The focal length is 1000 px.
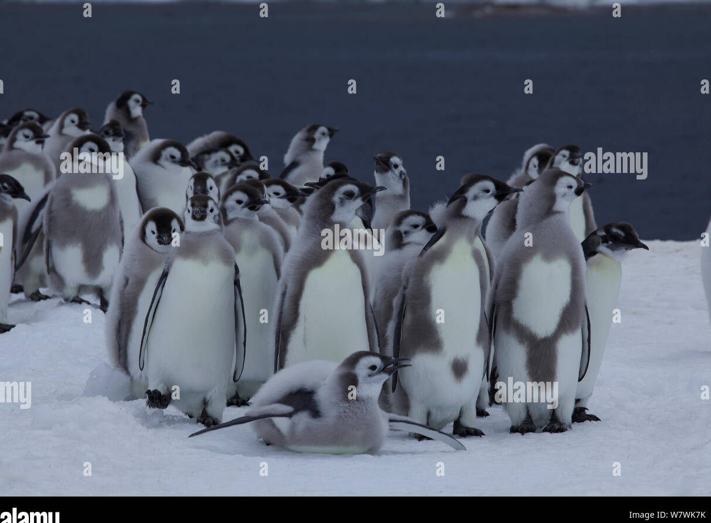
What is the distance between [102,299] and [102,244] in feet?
1.30

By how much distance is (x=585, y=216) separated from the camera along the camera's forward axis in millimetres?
5959

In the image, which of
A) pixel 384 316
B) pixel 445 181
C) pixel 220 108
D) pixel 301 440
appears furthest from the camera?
pixel 220 108

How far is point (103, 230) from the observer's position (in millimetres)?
5439

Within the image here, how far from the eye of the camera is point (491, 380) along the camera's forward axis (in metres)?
3.71

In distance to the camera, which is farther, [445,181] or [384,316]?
[445,181]

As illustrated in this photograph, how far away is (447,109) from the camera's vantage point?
125ft

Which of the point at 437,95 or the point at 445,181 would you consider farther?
the point at 437,95

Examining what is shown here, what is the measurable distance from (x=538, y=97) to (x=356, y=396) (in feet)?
134

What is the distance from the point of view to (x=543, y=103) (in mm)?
40247

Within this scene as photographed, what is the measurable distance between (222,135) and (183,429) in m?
3.66

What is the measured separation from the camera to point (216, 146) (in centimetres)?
661

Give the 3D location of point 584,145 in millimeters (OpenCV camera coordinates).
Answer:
(6056, -3074, 26489)

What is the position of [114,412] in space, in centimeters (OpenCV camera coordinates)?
(-79, 49, 326)

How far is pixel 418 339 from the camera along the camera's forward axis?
11.1 feet

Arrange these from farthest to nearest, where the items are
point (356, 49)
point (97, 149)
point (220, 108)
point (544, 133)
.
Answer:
point (356, 49) → point (220, 108) → point (544, 133) → point (97, 149)

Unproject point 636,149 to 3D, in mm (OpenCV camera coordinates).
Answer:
(7164, -2847, 25568)

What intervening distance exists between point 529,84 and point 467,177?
3.21 m

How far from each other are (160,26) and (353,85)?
76.8 m

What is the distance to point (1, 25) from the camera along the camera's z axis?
7954 cm

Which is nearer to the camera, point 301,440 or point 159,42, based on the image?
point 301,440

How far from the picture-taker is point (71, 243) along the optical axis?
541 cm
